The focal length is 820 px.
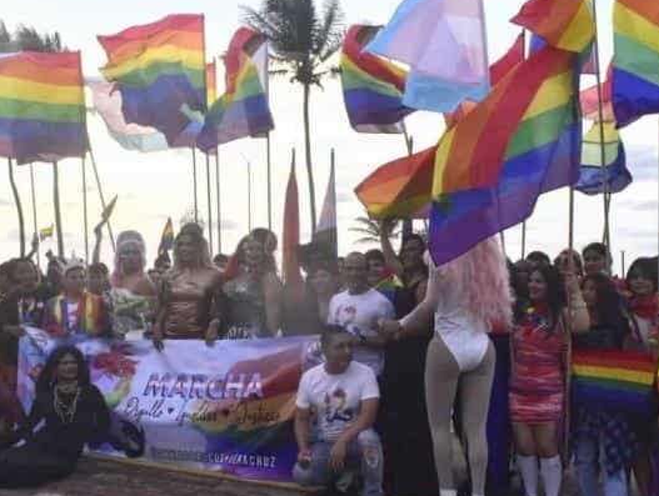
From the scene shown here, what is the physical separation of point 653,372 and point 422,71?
2412mm

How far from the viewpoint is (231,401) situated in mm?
6179

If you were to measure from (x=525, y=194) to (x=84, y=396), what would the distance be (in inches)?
148

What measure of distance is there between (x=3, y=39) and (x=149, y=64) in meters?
19.4

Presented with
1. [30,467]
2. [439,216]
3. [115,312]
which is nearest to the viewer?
[439,216]

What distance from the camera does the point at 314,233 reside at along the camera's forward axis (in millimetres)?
6763

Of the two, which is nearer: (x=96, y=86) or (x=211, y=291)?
(x=211, y=291)

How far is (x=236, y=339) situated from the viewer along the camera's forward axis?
20.7 feet

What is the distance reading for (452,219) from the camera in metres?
4.65

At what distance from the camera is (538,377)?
5.04 meters

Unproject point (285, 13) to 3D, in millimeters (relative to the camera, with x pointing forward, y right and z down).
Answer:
(26007, -1379, -7406)

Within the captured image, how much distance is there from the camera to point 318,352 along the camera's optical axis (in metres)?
5.85

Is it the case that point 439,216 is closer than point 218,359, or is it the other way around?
point 439,216

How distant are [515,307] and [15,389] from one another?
4413 millimetres

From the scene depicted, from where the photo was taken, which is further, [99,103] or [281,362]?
[99,103]

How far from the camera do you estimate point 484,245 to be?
15.7ft

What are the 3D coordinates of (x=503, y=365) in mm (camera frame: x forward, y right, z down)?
(5240, 1116, 755)

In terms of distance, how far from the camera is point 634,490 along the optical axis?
5.49 m

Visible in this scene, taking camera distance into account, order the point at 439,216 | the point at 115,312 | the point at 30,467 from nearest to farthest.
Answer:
the point at 439,216
the point at 30,467
the point at 115,312

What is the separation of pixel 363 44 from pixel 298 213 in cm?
277

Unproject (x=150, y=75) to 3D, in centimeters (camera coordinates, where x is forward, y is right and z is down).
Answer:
(915, -198, -191)

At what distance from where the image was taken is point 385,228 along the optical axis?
5995mm

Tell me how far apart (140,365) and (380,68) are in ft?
12.9
